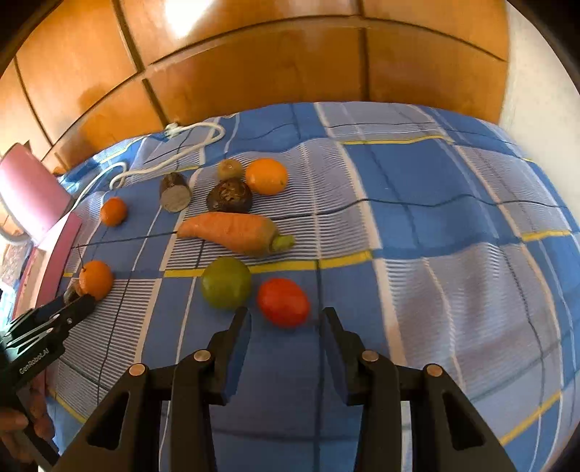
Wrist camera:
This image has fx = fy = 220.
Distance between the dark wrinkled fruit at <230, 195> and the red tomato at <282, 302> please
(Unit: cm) 10.4 cm
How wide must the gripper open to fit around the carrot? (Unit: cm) 2.6 cm
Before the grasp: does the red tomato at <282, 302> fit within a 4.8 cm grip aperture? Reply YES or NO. YES
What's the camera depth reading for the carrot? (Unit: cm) 14.0 cm
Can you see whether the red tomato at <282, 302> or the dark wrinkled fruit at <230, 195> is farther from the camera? the dark wrinkled fruit
